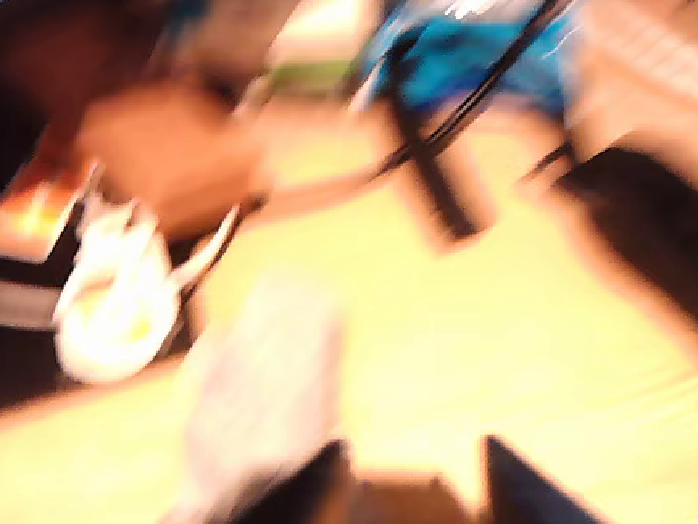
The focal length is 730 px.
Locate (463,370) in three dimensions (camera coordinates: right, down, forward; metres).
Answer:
(0.050, 0.047, 0.312)

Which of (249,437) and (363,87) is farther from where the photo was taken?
(363,87)

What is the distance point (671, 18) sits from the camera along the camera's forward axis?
0.436 metres

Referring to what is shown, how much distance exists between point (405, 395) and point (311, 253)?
8.8 centimetres

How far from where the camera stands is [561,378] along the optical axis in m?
0.306

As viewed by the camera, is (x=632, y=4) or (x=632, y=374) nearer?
(x=632, y=374)

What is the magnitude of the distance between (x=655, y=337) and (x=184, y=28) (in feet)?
0.877

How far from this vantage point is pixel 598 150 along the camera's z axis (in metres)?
0.380

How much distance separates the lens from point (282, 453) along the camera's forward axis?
28.1 cm

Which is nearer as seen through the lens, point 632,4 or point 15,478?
point 15,478

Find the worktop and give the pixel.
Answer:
(571, 439)

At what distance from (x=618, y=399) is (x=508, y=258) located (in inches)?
3.29

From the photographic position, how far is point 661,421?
0.290 m

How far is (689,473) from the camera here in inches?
10.91

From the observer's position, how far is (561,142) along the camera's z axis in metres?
0.387

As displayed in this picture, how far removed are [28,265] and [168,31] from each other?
13.3cm

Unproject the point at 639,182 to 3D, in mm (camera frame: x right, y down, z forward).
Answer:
(139, -38, 346)

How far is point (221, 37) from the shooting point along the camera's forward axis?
1.198 ft
